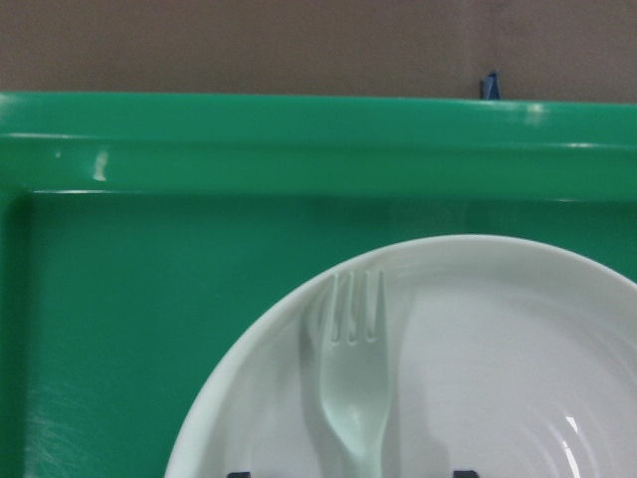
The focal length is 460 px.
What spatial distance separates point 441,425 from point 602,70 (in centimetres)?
13.9

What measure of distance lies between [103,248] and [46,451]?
7.0cm

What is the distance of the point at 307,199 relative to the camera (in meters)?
0.159

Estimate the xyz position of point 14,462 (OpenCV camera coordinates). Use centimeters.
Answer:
(-10.1, 7.3, 15.2)

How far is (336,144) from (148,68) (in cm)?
7.7

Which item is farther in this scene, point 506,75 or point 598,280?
point 506,75

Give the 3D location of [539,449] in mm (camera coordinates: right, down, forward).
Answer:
(74, 69, 154)

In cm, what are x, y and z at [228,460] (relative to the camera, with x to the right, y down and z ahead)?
(-2.8, 6.8, 14.4)

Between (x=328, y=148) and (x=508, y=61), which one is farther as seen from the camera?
(x=508, y=61)

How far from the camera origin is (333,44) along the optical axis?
0.164 m

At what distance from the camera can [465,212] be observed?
0.161 meters

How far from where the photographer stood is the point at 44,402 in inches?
6.03

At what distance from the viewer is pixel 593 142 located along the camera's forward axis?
136 mm

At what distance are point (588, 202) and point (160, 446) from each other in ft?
0.555

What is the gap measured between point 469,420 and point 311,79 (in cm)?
12.8

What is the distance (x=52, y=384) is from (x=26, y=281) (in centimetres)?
3.6

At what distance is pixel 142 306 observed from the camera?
156 millimetres

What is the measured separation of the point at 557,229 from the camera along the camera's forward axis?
6.38 inches

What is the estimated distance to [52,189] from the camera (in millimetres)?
155

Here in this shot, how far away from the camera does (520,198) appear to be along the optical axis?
6.35 inches

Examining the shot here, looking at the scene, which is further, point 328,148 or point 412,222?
point 412,222
